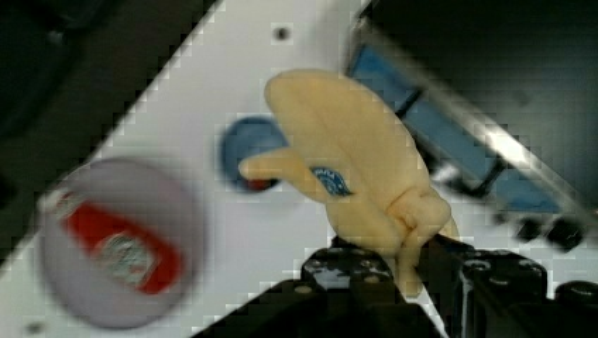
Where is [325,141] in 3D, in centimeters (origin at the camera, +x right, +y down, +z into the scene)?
(0.8, -0.9, 17.4)

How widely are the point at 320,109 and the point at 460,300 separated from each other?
8.7 cm

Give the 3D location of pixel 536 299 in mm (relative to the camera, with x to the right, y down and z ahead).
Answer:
(55, 32, 104)

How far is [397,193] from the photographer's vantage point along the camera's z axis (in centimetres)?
16.5

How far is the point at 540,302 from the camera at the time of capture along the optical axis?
3.98 inches

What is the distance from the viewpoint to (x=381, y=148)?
170mm

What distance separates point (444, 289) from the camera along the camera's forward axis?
5.36 inches

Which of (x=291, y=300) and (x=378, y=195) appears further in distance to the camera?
(x=378, y=195)

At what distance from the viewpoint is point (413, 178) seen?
0.551 feet

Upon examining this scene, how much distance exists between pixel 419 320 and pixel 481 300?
0.042 m

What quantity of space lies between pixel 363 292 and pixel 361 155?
0.238 ft

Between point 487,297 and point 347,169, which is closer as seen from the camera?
point 487,297

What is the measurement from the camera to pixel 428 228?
15.8 cm

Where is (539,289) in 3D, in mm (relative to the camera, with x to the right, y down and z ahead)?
(59, 32, 111)

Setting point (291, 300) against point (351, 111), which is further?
point (351, 111)

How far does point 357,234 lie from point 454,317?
43 mm

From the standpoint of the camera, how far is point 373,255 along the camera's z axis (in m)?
0.133

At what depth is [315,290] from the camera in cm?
11.1

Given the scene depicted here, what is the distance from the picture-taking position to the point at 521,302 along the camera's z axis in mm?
103

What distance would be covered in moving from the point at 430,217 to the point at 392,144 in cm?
3.2

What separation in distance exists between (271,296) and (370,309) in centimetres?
2.6
